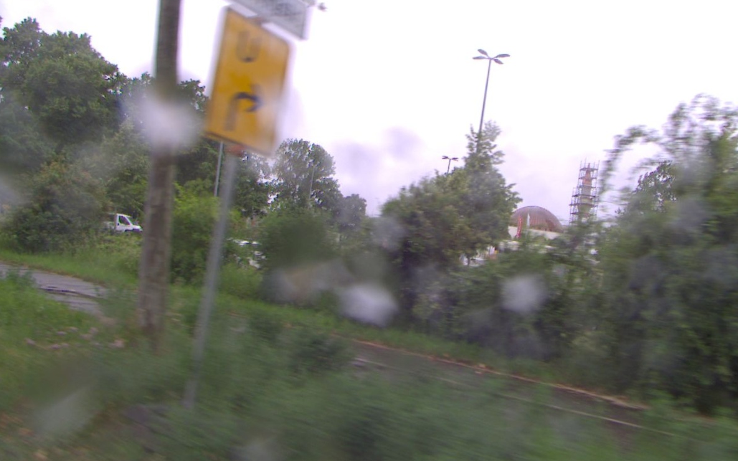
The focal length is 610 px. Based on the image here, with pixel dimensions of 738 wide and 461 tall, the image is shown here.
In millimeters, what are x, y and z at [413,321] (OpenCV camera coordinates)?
(990, 1923, 13442)

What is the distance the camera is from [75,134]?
7258 cm

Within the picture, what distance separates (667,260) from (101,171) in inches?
1237

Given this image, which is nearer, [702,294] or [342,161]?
[342,161]

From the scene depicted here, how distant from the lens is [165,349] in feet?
18.1

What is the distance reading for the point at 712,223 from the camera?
24.3 feet

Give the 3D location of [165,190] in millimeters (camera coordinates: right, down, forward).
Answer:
(-1795, -328, 5799)

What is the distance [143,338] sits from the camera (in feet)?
18.5

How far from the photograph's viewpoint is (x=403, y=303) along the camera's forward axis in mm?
13120

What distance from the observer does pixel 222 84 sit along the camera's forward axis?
3.73 m

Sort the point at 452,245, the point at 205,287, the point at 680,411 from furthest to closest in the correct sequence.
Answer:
the point at 205,287, the point at 452,245, the point at 680,411

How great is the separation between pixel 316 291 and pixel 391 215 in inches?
127

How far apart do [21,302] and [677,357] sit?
8.98 metres

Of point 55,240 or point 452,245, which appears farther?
point 55,240

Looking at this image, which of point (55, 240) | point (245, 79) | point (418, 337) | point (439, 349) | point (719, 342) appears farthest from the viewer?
point (55, 240)

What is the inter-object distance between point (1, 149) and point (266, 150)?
147ft

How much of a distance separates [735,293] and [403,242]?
6370mm

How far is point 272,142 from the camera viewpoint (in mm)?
4036

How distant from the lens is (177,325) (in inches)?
226

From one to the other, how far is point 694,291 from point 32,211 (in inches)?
825

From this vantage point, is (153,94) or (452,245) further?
(452,245)

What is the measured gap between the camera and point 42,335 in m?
7.52

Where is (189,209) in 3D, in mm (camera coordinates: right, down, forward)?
(-4784, -511, 17335)
